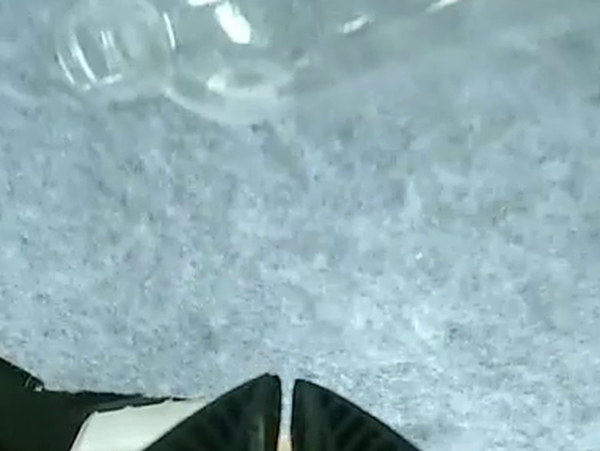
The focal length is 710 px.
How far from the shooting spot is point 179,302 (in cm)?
19.8

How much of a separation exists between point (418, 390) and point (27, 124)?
126 mm

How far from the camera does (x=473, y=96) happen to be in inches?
5.92

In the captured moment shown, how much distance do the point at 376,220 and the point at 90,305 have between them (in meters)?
0.089

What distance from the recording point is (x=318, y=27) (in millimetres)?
147

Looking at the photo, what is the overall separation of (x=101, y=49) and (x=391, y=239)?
7.9 centimetres

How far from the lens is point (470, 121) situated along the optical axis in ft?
0.504

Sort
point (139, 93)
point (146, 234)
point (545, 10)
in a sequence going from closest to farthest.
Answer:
point (545, 10), point (139, 93), point (146, 234)

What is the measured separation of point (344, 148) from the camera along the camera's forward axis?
162mm

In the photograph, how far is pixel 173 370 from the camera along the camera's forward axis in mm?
216

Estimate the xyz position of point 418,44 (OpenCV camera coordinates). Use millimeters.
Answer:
(24, -37, 146)

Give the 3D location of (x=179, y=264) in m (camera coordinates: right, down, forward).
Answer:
(-0.032, 0.011, 0.190)

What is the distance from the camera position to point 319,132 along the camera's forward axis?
161mm

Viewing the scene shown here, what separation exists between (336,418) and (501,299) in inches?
3.12

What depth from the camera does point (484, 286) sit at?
178mm

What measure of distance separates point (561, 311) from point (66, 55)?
0.439ft

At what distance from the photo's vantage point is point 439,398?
0.206 m

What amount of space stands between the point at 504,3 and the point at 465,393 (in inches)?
4.43

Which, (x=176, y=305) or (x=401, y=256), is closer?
(x=401, y=256)

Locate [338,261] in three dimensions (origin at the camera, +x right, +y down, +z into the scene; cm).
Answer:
(1.0, 0.9, 18.1)

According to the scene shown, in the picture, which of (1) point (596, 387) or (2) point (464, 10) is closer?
(2) point (464, 10)

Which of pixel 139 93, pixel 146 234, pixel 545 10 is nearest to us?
pixel 545 10

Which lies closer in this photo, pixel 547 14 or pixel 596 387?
pixel 547 14
